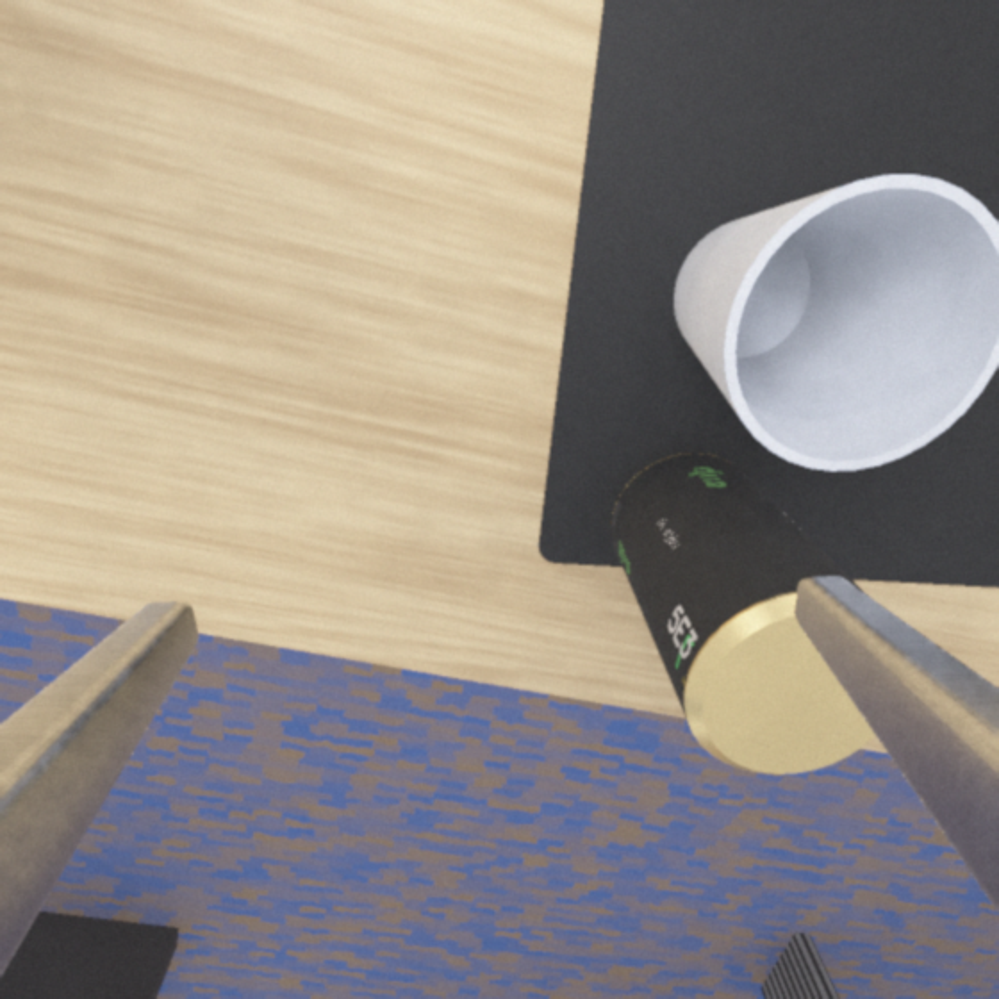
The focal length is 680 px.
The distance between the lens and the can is 0.192 metres.
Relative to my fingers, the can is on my right.
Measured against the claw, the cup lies right.
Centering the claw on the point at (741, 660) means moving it 0.069 metres right and 0.057 metres down.
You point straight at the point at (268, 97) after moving 0.076 metres left and 0.097 metres up.
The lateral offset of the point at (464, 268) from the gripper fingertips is 0.009 metres left.
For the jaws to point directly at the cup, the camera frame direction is up.
